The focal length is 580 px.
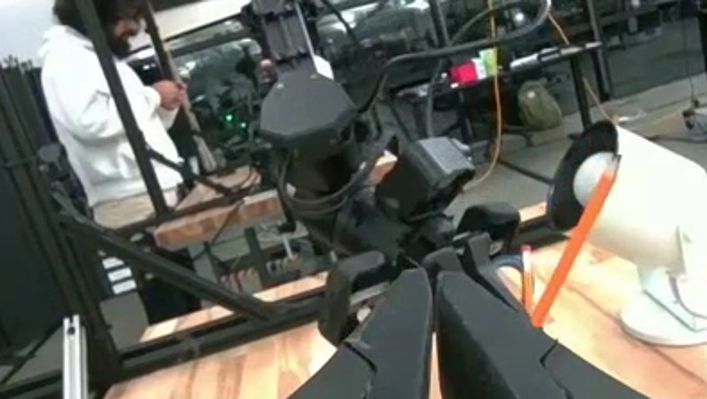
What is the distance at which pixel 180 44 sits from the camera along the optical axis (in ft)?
15.20

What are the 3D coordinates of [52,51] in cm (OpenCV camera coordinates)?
(-98.6, -48.7, 197.2)

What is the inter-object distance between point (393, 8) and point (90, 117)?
10.659 feet

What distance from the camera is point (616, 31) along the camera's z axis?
4568 mm

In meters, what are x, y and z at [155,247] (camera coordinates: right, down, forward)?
(-0.603, 0.146, 1.822)

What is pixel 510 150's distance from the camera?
4.67 metres

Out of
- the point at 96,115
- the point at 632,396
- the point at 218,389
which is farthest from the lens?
the point at 96,115

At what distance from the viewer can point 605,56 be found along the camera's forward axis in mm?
4655

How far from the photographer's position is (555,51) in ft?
14.31

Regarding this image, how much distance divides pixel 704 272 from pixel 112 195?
1.92 meters

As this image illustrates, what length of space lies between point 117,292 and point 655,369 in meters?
1.76

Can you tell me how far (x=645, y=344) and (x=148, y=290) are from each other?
1.67 meters

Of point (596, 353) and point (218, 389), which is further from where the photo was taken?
point (218, 389)

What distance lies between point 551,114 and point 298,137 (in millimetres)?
4467

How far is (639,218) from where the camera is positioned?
464 millimetres

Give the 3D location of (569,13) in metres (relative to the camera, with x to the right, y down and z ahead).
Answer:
(1.738, -1.490, 4.588)

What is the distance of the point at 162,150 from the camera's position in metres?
1.99

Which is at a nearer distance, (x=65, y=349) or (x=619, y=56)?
(x=65, y=349)

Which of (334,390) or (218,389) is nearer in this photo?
(334,390)

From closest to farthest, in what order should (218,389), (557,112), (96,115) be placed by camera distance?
(218,389) → (96,115) → (557,112)

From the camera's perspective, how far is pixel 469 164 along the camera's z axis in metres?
0.39

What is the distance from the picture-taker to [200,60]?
463.0cm
